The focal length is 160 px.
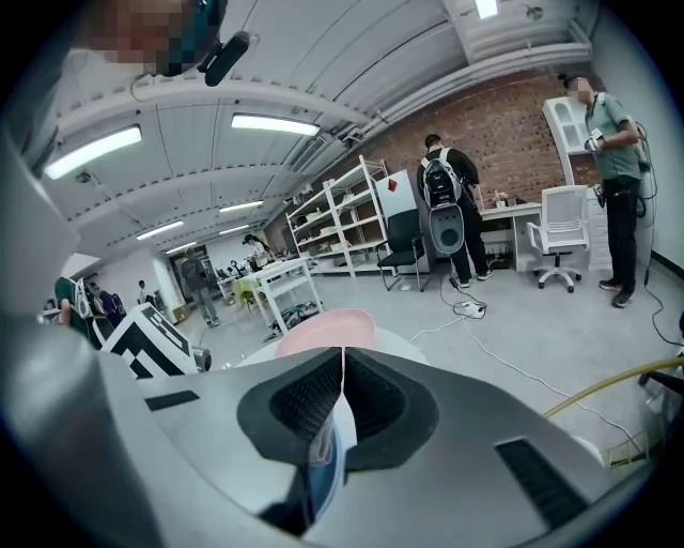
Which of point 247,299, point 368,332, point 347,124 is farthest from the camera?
point 247,299

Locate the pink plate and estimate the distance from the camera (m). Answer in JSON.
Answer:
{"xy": [327, 331], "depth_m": 0.420}

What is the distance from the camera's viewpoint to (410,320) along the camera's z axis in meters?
1.36

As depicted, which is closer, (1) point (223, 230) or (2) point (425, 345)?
(2) point (425, 345)

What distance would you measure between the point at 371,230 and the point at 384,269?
84.4 centimetres

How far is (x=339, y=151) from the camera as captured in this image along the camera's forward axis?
2.80 meters

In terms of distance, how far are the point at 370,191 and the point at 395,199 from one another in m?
0.42

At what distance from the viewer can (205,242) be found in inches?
167.12

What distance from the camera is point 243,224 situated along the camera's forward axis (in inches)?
189.86

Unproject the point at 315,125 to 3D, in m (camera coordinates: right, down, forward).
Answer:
(-0.393, -1.936, 1.778)

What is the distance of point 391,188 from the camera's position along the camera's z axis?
2.06 meters

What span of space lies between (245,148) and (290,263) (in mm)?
2284

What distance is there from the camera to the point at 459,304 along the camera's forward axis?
50.72 inches

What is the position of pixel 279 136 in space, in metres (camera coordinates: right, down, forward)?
(-1.103, -2.222, 2.194)

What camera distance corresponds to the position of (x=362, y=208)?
309.9cm

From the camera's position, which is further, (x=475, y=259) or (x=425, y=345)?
(x=475, y=259)

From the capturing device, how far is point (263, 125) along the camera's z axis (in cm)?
142.8

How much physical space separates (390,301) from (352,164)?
2749 mm
